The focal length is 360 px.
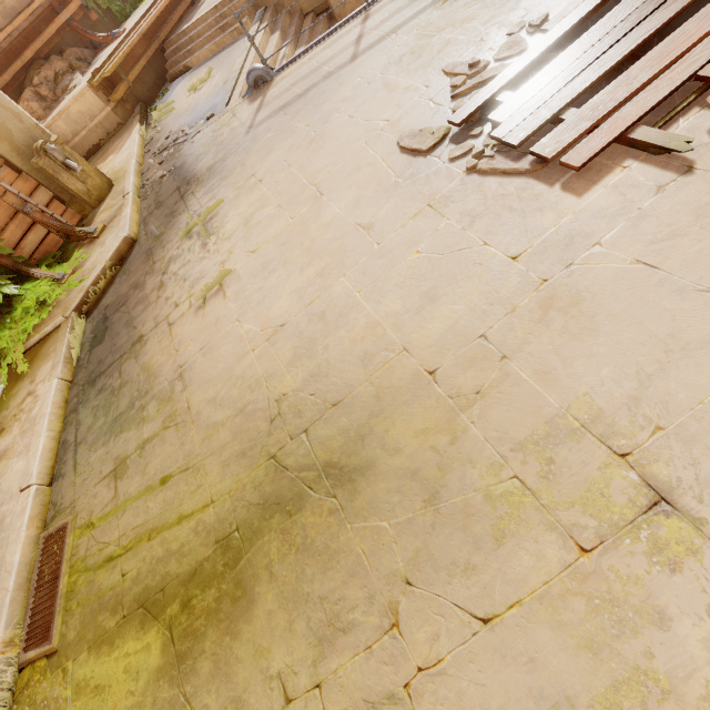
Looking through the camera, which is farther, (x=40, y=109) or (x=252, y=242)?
(x=40, y=109)

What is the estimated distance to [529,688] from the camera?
163cm

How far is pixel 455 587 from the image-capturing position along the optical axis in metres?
1.92

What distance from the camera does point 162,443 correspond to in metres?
3.50

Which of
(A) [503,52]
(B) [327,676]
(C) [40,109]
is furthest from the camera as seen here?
(C) [40,109]

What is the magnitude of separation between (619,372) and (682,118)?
2.07 metres

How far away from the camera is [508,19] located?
4.10 metres

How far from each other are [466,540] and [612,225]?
7.51 ft

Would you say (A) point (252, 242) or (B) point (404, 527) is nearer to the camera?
(B) point (404, 527)

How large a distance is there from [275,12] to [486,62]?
8788mm

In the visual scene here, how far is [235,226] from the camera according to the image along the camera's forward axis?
4777mm

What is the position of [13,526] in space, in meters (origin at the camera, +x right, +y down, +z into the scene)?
(-3.51, 1.76, 3.65)

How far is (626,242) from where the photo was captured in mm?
2348

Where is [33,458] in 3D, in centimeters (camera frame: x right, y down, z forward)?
(-365, 118, 404)

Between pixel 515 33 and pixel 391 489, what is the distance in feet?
16.1

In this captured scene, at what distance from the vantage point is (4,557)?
3.52 meters

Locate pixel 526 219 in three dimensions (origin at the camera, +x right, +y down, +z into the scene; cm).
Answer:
(134, -106, 278)

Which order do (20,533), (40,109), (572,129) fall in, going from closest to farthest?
(572,129), (20,533), (40,109)

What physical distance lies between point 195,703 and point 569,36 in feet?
20.8

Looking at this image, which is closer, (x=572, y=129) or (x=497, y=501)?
(x=497, y=501)

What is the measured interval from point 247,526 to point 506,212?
319 cm

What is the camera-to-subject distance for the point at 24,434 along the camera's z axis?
446 cm

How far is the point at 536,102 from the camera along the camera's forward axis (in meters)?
3.13
